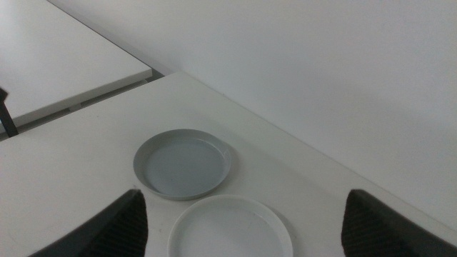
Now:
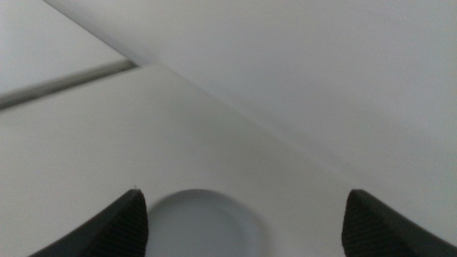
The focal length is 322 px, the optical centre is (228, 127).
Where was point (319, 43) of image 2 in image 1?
[340, 45]
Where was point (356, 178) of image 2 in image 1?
[384, 178]
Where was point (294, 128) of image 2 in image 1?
[318, 129]
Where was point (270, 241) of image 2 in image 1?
[299, 244]
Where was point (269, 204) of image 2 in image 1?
[296, 207]
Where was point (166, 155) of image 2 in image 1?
[193, 161]
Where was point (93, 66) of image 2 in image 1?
[120, 77]
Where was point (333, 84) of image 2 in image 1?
[357, 85]
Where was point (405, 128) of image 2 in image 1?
[433, 127]
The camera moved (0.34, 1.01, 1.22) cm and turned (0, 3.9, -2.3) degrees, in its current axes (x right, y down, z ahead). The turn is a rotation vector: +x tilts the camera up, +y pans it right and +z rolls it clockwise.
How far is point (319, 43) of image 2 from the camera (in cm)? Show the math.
In image 1: (340, 45)
Lens distortion: small
Without the rotation = (340, 45) rotated by (0, -3.9, 2.3) degrees = (319, 51)
Parallax in y = 51 - 43 = 8 px, too small to triangulate
Depth ≈ 54.6 cm
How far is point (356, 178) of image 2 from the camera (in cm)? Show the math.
In image 1: (384, 178)
Lens distortion: small
Without the rotation = (384, 178) rotated by (0, -3.9, 2.3) degrees = (356, 182)
Parallax in y = 182 - 178 = 4 px, too small to triangulate
Depth ≈ 61.6 cm
